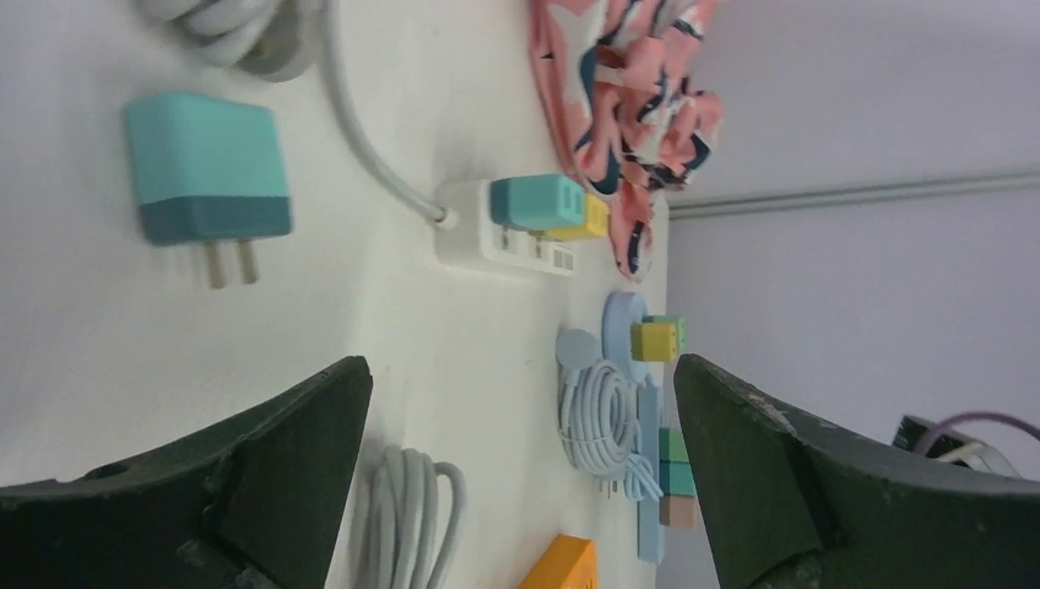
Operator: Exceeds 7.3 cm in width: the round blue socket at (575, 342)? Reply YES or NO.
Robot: NO
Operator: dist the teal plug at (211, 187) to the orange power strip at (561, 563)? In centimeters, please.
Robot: 37.9
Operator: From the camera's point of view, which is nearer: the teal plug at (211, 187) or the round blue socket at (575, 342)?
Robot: teal plug
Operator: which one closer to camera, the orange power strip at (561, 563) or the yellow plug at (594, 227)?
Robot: yellow plug
